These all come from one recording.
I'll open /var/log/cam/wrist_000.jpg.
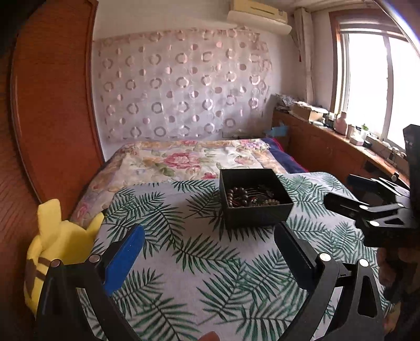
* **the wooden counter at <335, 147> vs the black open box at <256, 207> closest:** the black open box
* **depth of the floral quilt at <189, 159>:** 1153mm
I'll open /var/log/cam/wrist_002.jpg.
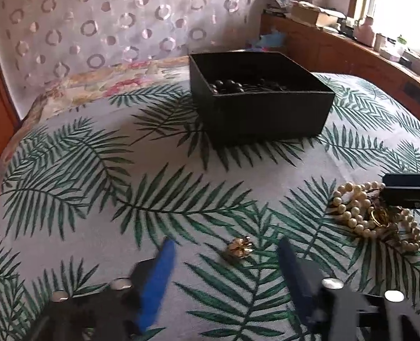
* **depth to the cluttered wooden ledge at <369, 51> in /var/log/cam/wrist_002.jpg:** 964mm
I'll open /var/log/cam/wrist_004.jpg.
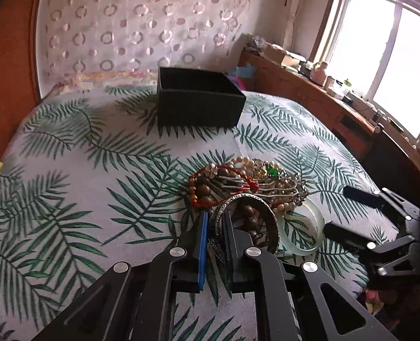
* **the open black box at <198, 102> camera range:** 240mm
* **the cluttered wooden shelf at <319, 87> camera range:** 1230mm
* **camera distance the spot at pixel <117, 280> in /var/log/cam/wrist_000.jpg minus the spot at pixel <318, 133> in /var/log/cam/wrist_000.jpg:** -1265mm
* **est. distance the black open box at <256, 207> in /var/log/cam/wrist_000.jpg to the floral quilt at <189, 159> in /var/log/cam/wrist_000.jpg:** 938mm
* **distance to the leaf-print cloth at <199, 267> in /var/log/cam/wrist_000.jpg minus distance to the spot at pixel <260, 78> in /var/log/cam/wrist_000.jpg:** -1543mm
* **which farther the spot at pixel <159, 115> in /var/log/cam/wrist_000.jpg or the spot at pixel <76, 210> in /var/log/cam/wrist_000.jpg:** the spot at pixel <159, 115> in /var/log/cam/wrist_000.jpg
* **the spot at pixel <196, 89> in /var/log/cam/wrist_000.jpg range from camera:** 1765mm
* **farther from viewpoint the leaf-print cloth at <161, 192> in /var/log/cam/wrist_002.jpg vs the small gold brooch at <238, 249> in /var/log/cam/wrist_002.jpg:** the leaf-print cloth
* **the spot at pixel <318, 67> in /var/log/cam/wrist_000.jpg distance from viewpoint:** 1371mm
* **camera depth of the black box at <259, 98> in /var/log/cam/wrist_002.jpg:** 175mm
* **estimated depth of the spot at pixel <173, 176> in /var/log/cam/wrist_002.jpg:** 186mm
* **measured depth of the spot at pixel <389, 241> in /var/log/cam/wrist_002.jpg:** 134mm
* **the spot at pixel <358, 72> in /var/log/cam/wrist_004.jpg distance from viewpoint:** 1138mm
